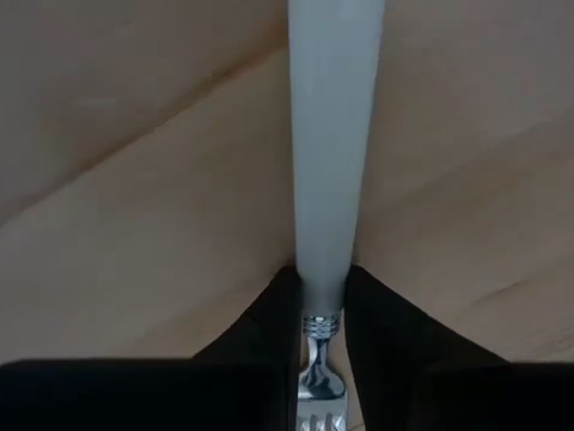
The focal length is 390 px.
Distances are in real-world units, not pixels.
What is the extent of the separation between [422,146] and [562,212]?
3.9 cm

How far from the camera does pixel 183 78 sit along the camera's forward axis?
0.070 meters

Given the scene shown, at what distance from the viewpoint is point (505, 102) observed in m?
0.076

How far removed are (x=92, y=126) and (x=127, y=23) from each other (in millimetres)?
20

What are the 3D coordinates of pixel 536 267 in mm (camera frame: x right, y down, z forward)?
(62, 13, 94)

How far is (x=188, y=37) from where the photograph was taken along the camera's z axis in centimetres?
6.7

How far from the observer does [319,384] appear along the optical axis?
10.8cm

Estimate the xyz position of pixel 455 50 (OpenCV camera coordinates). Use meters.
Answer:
(0.031, -0.030, 0.071)

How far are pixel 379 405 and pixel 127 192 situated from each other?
6.4cm

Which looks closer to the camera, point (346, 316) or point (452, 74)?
point (452, 74)

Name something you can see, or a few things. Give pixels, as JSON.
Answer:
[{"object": "white-handled fork", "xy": [333, 156]}, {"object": "tines", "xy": [317, 420]}]

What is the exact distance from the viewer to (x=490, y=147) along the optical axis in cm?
8.0

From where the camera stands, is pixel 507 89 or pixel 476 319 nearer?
pixel 507 89

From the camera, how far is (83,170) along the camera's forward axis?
7.6 centimetres

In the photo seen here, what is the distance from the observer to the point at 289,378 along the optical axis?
0.221 feet

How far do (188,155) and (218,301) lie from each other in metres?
0.036

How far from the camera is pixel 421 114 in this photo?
0.076 meters
